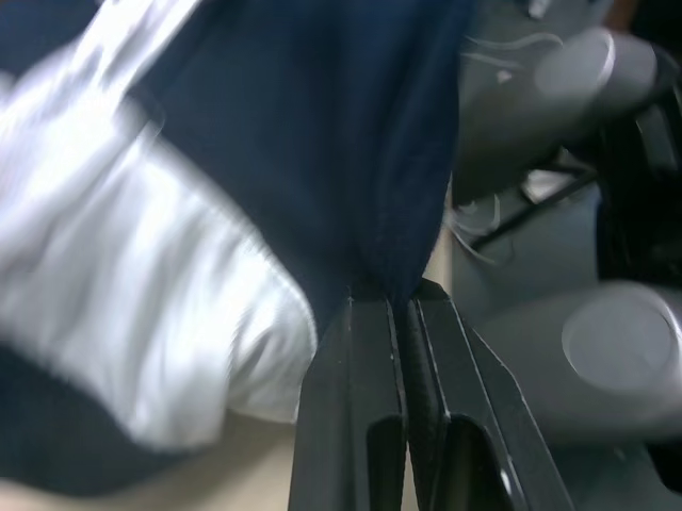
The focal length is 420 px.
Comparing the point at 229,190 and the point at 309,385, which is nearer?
the point at 309,385

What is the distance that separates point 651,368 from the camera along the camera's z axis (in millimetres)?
232

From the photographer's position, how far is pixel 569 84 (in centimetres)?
34.8

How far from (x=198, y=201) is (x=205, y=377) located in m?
0.05

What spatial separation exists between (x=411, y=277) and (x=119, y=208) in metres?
0.09

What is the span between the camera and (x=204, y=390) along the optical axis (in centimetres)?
11.3

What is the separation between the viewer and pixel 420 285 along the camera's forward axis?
8.2 cm

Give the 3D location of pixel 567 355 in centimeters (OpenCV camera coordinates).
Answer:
(15.0, 6.5, 27.6)

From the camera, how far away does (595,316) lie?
272mm

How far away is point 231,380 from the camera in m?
0.11

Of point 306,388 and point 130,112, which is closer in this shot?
point 306,388

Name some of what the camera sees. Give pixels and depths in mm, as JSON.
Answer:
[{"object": "white collar panel", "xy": [137, 310], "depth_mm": 117}]

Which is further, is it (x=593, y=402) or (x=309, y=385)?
(x=593, y=402)

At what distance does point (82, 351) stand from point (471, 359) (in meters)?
0.11

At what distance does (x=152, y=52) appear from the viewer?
146 mm

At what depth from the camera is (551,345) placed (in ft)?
0.95

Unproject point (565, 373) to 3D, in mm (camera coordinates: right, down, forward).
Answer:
(147, 76, 274)

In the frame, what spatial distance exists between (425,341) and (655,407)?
0.24 m
